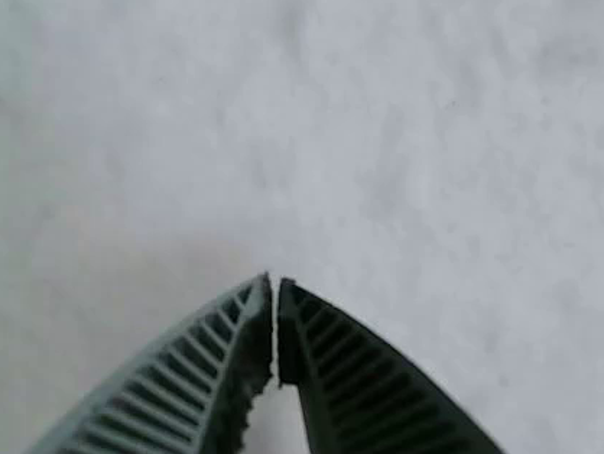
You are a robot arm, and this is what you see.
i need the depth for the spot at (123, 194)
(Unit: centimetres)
16 centimetres.
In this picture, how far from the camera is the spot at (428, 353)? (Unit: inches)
6 inches.
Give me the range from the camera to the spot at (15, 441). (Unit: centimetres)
17 centimetres.
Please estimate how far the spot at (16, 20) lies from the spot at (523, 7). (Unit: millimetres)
127 millimetres.
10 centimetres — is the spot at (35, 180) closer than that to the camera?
No.
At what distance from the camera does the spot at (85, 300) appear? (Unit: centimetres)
16 centimetres.
